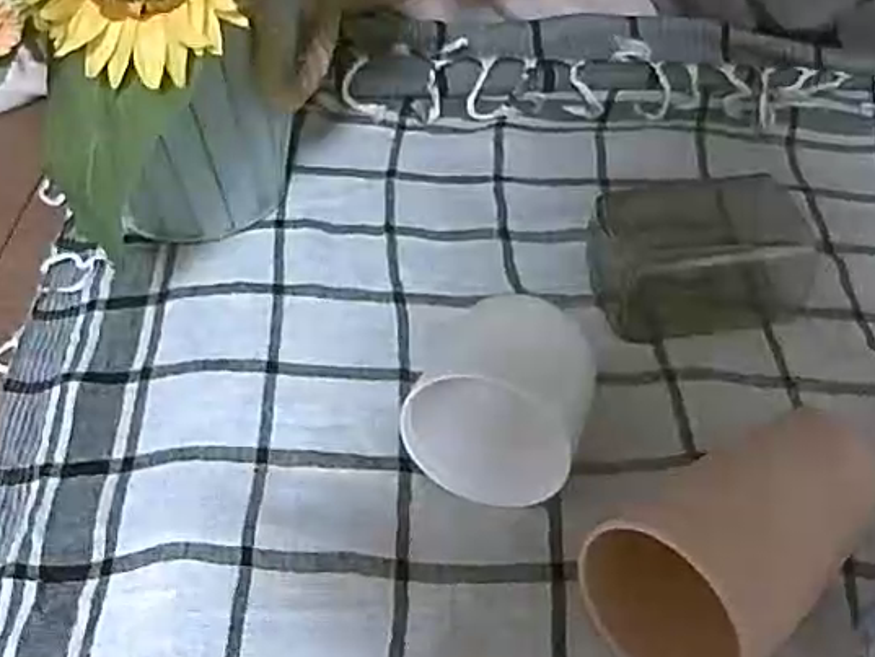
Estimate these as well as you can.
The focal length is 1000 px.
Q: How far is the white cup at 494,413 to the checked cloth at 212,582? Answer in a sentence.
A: The distance of the white cup at 494,413 from the checked cloth at 212,582 is about 12.8cm.
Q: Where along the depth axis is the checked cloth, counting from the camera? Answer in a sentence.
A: From the lens, the checked cloth is about 38.4cm away.
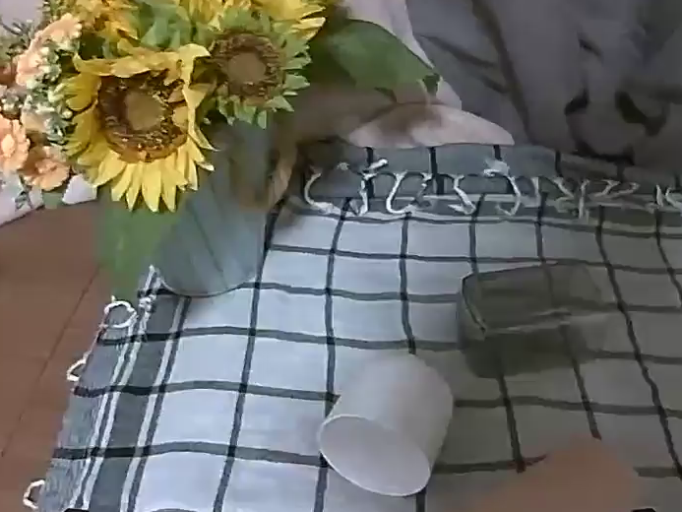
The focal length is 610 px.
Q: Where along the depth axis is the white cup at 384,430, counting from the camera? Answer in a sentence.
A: From the lens, the white cup at 384,430 is about 32.3cm away.
